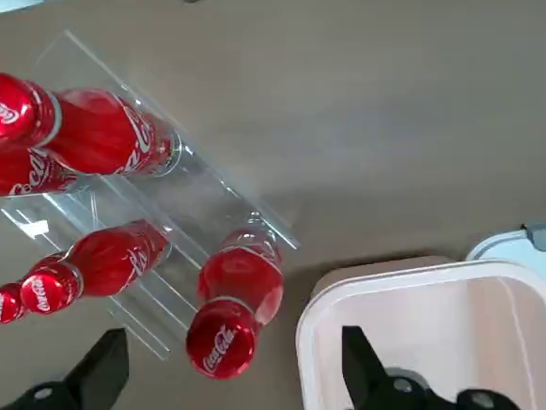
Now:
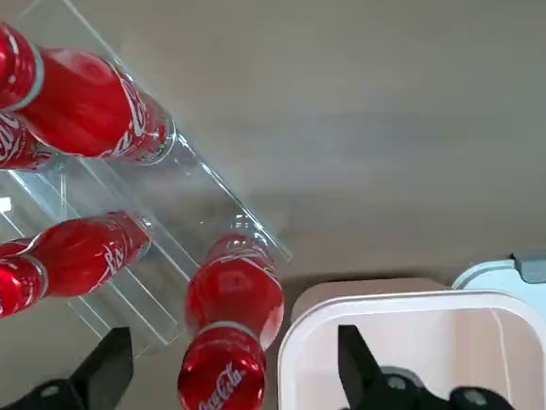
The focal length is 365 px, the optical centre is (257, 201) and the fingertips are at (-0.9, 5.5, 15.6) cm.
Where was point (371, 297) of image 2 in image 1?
[378, 275]
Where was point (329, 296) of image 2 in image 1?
[342, 279]
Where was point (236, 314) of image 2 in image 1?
[235, 291]
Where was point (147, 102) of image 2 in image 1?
[150, 122]
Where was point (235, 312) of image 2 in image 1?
[234, 290]
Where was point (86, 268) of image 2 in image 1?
[115, 271]
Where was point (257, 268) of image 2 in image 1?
[255, 254]
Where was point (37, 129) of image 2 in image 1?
[61, 157]
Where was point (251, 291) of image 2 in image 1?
[250, 274]
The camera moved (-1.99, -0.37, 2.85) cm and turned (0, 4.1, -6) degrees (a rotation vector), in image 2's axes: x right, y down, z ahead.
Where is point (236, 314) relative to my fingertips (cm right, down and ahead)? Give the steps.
In image 1: (235, 291)
Lens distortion: small
With the camera's turn undone = (235, 291) rotated by (0, -4.1, 6) degrees = (199, 288)
Parallax in x = 199 - 236 = -37 px
Pixels from centre = 199 - 257 = -58 px
Depth = (focal length * move right - pixels from centre * move ahead) / parallax = (365 * (-1.99) - (-58) * 2.85) / (-37) = (-726.35 - (-165.3)) / (-37) = -561.05 / (-37) = 15.2 cm
Right of the camera = (x - centre x) * depth / focal length = (236 - 257) * 15.2 / 365 = -0.9 cm
Down from the camera = (y - centre y) * depth / focal length = (314 - 201) * 15.2 / 365 = 4.7 cm
From the fingertips = (right, down, depth) - fingertips = (-0.9, 4.7, 15.2) - (-0.9, 5.5, 15.6) = (0.0, -0.8, -0.4) cm
Between the fingers? yes
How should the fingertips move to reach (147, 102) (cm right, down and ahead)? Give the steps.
In image 1: (150, 122)
Lens distortion: small
With the camera's turn undone = (150, 122) rotated by (0, -4.1, 6) degrees = (130, 108)
Parallax in x = 130 - 147 = -17 px
Pixels from centre = 130 - 257 = -127 px
Depth = (focal length * move right - pixels from centre * move ahead) / parallax = (365 * (-1.99) - (-127) * 2.85) / (-17) = (-726.35 - (-361.95)) / (-17) = -364.4 / (-17) = 21.4 cm
Right of the camera = (x - centre x) * depth / focal length = (147 - 257) * 21.4 / 365 = -6.4 cm
Down from the camera = (y - centre y) * depth / focal length = (102 - 201) * 21.4 / 365 = -5.8 cm
From the fingertips = (right, down, depth) - fingertips = (-6.4, -5.8, 21.4) - (-0.9, 5.5, 15.6) = (-5.5, -11.3, 5.8) cm
Between the fingers? no
